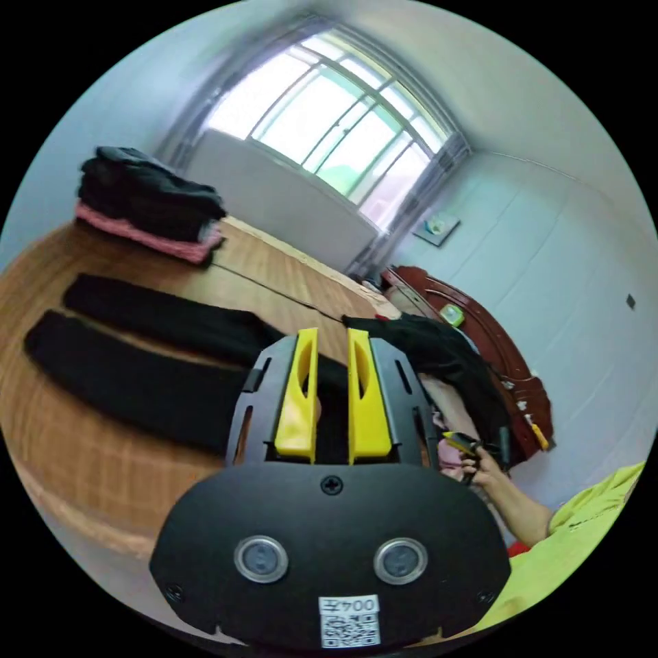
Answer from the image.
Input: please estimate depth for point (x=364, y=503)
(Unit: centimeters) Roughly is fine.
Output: About 4 cm.
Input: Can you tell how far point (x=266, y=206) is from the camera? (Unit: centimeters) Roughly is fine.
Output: Maybe 166 cm.
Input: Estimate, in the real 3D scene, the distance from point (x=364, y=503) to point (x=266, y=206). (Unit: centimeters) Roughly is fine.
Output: ~223 cm
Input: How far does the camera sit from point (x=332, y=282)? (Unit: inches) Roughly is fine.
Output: 52 in.
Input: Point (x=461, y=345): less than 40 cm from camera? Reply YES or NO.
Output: NO.
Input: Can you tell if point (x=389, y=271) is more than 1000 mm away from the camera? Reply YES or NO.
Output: YES.
